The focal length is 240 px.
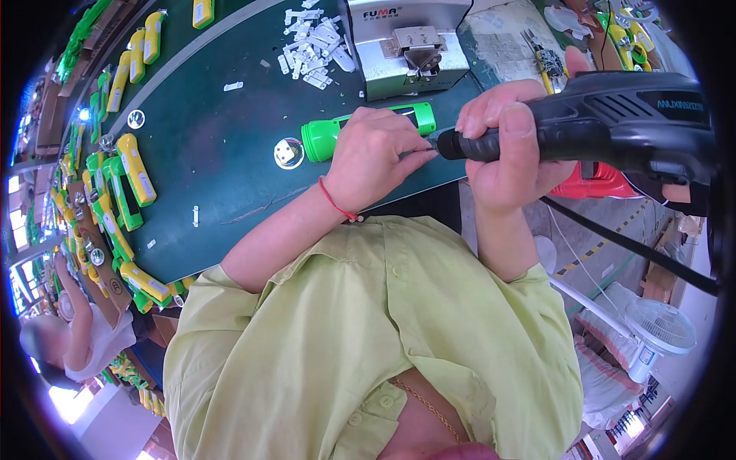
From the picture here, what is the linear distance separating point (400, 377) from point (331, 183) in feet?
0.592

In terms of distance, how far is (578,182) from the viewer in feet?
2.376

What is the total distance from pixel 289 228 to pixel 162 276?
1.376ft

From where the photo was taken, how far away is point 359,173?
19.7 centimetres

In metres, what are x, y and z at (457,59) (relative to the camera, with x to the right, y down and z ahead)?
(0.102, -0.184, 0.199)

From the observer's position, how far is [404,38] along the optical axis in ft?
0.579

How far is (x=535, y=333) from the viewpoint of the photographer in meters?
0.167

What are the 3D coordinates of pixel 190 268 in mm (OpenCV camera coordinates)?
(-333, 83, 350)

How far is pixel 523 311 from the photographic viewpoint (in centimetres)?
19.0

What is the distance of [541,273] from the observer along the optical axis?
231 millimetres

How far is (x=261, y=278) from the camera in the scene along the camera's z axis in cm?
22.7

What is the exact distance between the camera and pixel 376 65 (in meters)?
0.205

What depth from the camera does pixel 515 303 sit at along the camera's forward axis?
0.202 metres

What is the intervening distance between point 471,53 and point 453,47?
0.365 ft

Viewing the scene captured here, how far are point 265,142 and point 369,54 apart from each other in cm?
18.8

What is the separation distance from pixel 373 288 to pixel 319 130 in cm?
18.7

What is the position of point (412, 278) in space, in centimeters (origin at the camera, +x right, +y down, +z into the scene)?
(4.3, 4.9, 21.2)
